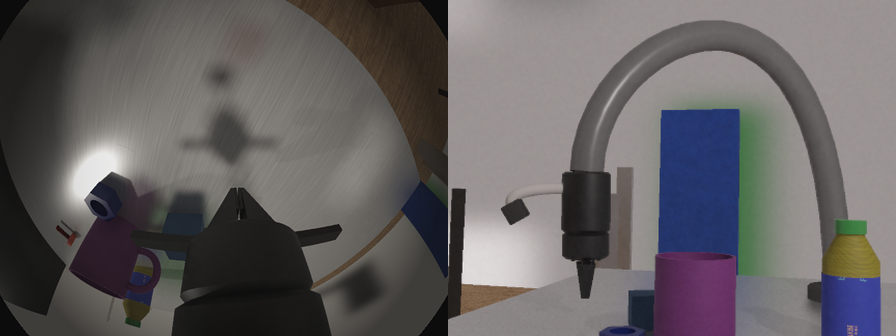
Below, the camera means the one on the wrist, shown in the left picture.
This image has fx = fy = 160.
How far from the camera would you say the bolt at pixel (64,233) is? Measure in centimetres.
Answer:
18.8 cm
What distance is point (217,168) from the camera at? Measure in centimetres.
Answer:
13.4 cm
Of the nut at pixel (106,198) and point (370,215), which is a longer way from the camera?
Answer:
point (370,215)
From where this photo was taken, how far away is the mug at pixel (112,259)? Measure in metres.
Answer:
0.123 m
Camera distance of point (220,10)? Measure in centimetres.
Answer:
7.1 cm
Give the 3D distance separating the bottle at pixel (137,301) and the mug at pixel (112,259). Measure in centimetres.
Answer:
15.6 cm
